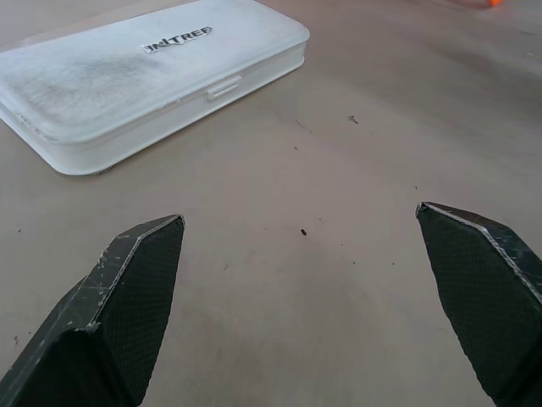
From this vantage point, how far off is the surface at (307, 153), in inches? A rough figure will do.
It's 8 in away.
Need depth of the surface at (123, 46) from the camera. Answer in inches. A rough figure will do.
Close to 8 in.
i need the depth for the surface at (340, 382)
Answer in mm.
It's roughly 111 mm from the lens.
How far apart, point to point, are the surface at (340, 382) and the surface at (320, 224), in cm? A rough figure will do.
I get 7 cm.
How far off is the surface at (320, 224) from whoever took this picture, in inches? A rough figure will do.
The depth is 7 in.
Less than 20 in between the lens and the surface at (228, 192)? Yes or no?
Yes.
